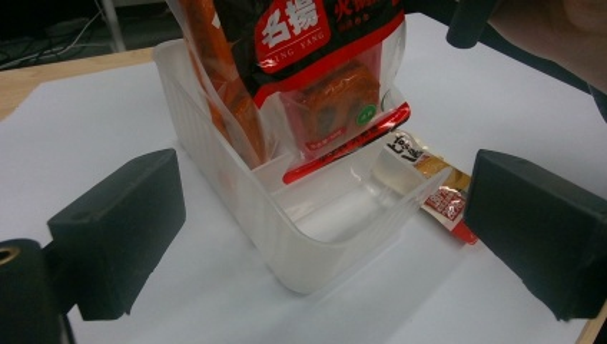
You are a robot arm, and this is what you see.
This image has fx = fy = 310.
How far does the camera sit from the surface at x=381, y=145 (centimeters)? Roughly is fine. 27 cm from the camera.
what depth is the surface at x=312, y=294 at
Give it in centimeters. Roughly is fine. 23 cm.
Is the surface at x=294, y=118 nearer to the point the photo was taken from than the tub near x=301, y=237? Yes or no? No.
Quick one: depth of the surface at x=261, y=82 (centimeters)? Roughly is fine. Somewhere near 16 cm.
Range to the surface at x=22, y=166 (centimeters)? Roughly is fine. 27 cm from the camera.
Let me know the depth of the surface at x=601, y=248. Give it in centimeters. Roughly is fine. Maybe 5 cm.
